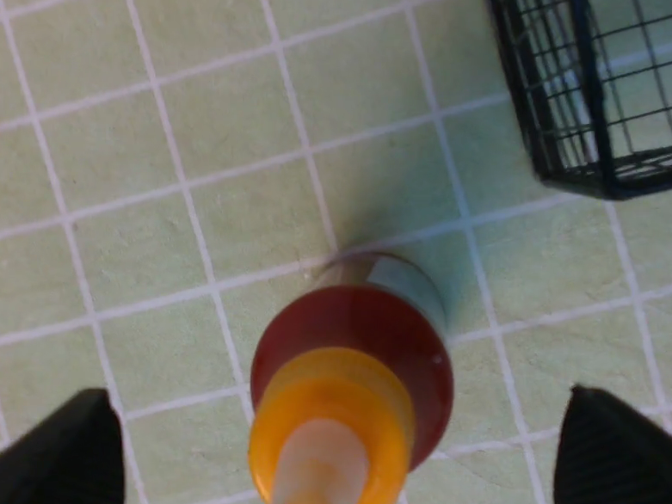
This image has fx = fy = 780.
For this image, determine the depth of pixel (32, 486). Around 8.6 centimeters.
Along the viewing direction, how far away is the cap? Around 13.2 centimeters.
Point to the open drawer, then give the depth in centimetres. Not found.
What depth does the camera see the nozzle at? Around 12.1 centimeters.
